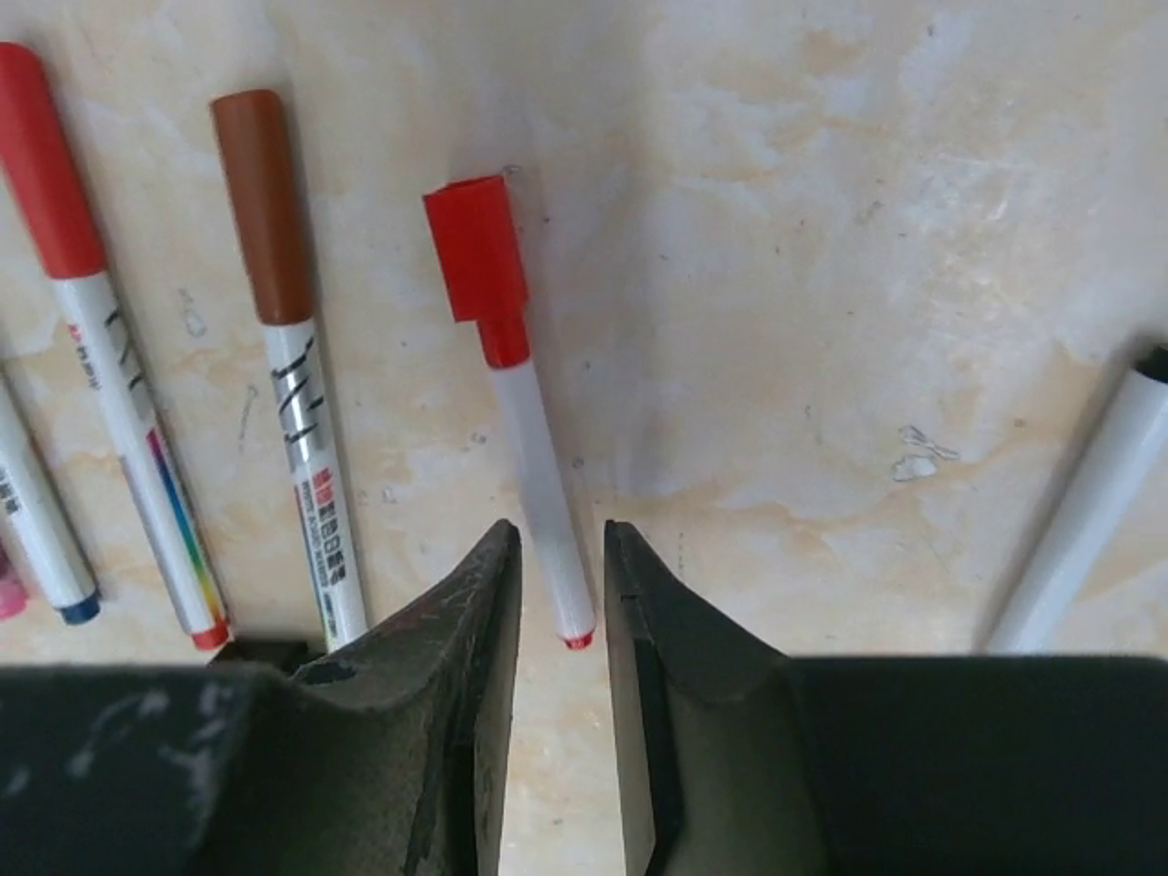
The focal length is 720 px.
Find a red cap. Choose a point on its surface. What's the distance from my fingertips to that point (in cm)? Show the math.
Where the fingertips would meet: at (565, 541), depth ≈ 14.9 cm
Red cap: at (468, 214), depth ≈ 12.3 cm
Forward = object depth - fingertip depth = 12.3 - 14.9 = -2.6 cm
Right of the fingertips ≈ -1.6 cm
Down from the fingertips ≈ -6.0 cm
Distance = √(forward² + right² + down²) = √((-2.6)² + (-1.6)² + (-6.0)²) = 6.7 cm
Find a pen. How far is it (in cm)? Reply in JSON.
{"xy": [46, 187], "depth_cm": 13.7}
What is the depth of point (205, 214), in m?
0.143
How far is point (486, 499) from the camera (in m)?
0.162
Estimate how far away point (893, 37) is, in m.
0.111
